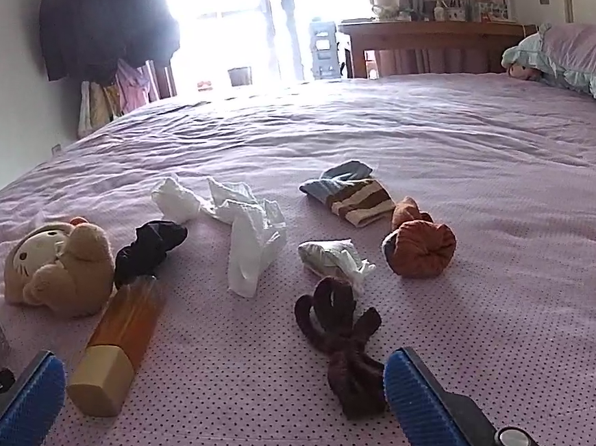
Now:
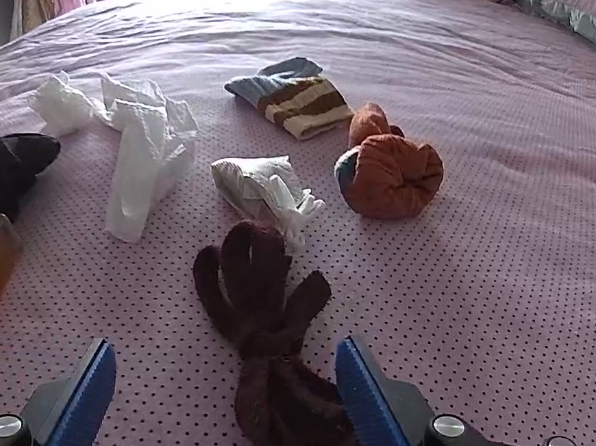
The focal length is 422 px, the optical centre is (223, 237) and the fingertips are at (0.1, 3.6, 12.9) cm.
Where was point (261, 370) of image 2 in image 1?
[341, 357]
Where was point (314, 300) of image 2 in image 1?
[372, 323]
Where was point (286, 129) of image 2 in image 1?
[347, 220]
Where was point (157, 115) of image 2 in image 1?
[258, 211]
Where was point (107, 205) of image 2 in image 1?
[228, 273]
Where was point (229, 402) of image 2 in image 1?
[323, 382]
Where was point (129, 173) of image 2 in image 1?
[242, 252]
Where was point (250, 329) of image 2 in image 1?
[333, 338]
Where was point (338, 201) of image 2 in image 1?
[385, 267]
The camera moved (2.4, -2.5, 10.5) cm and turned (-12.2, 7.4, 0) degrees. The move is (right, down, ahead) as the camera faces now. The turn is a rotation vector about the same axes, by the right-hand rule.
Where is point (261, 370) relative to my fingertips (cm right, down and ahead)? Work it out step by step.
Match in image 1: (341, 357)
Lens distortion: small
Corrected for the turn = (341, 357) rotated by (12.2, -7.4, 0) degrees = (281, 262)
Disparity in y = 262 − 370 = -108 px
Pixels from centre = 262 − 237 = 25 px
Depth = (focal length × move down − pixels from centre × move ahead) / disparity = (422 × (-2.5) − 25 × 10.5) / (-108) = (-1055 − 262.5) / (-108) = -1317.5 / (-108) = 12.2 cm
Right of the camera ≈ 1.2 cm
Down from the camera ≈ 4.0 cm
From the fingertips = (right, down, depth) − fingertips = (1.2, 4.0, 12.2) − (0.1, 3.6, 12.9) = (1.1, 0.4, -0.7) cm
Is that point where the fingertips would close? yes
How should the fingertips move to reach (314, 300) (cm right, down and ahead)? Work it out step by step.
Match in image 1: (372, 323)
Lens distortion: too large to triangulate
Estimated depth ≈ 16.1 cm
Right of the camera ≈ 3.6 cm
Down from the camera ≈ 2.5 cm
From the fingertips = (right, down, depth) − fingertips = (3.6, 2.5, 16.1) − (0.1, 3.6, 12.9) = (3.5, -1.1, 3.2) cm
Is that point where the fingertips would close? no
